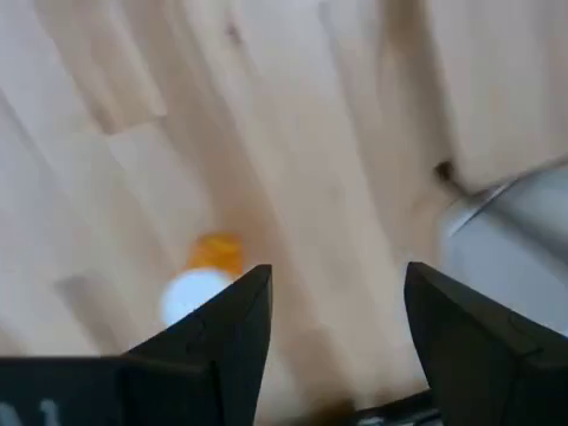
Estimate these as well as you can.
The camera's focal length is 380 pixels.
The surface at (395, 291) and the surface at (78, 169): distance?
Around 9.7 in
The surface at (318, 353) and the surface at (96, 113): distance?
Around 9.6 in
The surface at (240, 245) and the surface at (499, 327): distance?
Around 8.9 in
Give me the range from the camera to the surface at (96, 113).
Around 9.6 in
Camera-to-surface at (499, 327) range?
Around 2.5 in
